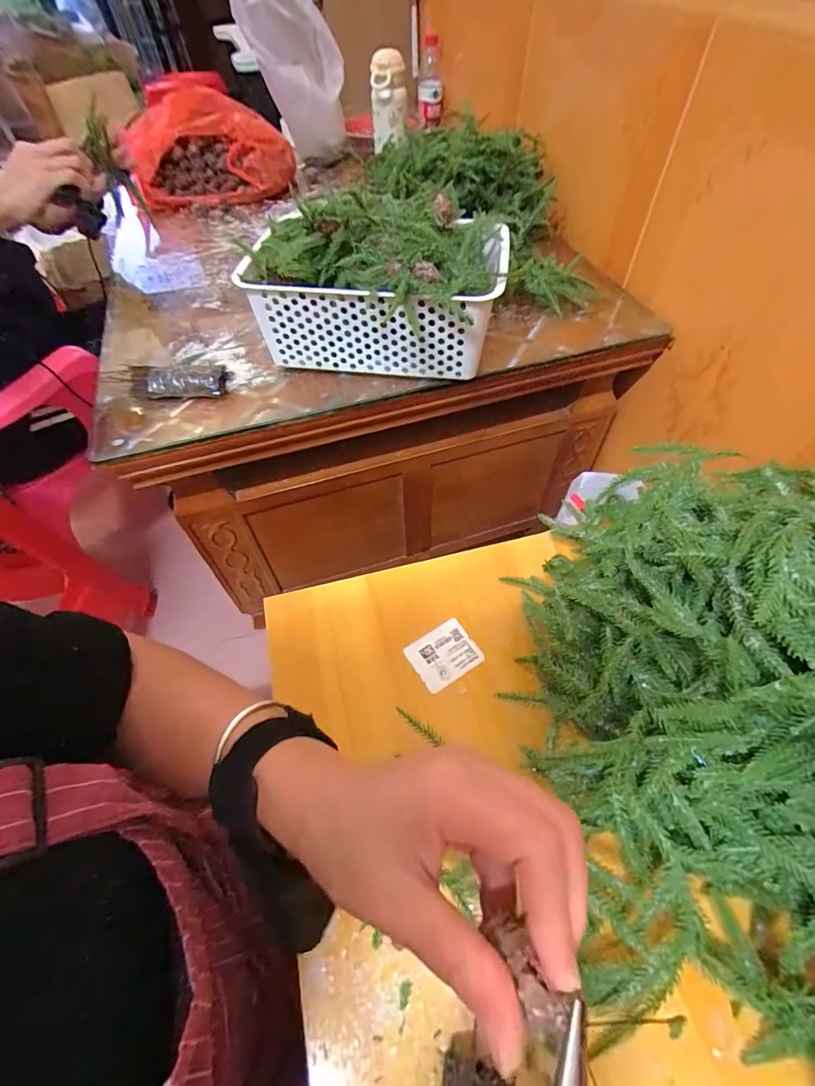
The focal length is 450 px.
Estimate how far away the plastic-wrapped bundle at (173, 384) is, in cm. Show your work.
Opposite edges: (129, 381), (230, 379)
Physical size ≈ 12.9 cm
Size in the image = √((230 - 129)² + (381 - 379)²) = 101 px
Distance = focal length × physical size / size in the image = 450 × 12.9 / 101 = 57.5 cm
